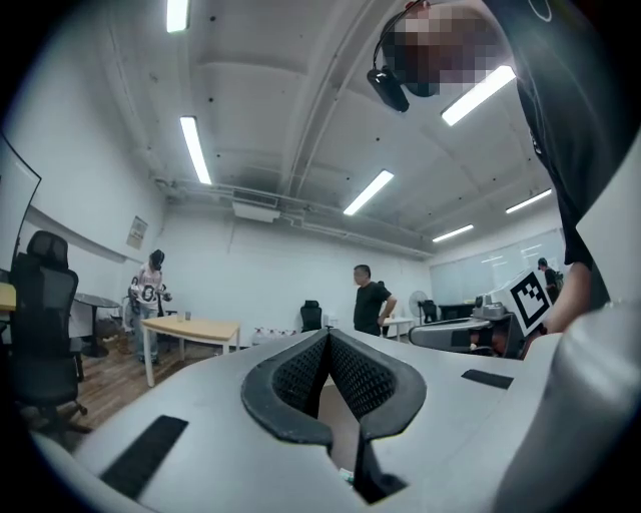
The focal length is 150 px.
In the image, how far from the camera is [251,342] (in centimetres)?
254.3

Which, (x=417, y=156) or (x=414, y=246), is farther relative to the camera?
(x=414, y=246)

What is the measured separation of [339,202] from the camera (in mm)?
3917

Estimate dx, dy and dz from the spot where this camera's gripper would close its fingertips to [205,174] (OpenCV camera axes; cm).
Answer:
(-185.7, -130.9, 172.4)

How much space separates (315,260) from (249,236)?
65.80 inches

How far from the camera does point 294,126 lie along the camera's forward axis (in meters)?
1.79

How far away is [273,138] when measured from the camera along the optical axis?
6.734 feet

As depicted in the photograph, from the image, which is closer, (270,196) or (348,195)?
(270,196)

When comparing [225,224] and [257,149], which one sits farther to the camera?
[225,224]

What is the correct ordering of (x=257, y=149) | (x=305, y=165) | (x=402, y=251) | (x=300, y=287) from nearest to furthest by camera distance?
(x=257, y=149), (x=305, y=165), (x=300, y=287), (x=402, y=251)

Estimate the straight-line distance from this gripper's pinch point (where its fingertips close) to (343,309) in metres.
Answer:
3.77

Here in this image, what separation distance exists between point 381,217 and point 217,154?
4505 millimetres

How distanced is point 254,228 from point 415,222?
16.191ft

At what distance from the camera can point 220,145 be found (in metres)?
1.97

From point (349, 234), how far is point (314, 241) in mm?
884

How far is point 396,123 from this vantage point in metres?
1.81

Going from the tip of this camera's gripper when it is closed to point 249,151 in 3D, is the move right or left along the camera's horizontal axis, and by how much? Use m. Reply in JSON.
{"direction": "left", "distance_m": 1.343}

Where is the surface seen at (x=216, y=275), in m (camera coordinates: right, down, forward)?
(-2.284, 0.409, 2.800)

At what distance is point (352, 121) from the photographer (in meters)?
1.86

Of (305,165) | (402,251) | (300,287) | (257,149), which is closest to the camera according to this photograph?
(257,149)

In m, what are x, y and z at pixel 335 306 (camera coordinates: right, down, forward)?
(0.239, 1.227, 3.579)

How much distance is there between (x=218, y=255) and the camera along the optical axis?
2.91 m

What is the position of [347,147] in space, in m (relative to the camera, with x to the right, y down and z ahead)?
(0.386, -1.911, 2.345)

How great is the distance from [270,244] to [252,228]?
0.59m

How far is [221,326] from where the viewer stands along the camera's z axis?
5.142 feet

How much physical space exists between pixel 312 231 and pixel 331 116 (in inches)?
103.05

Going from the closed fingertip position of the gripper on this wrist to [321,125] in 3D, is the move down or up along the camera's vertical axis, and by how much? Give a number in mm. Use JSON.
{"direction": "up", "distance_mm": 2052}
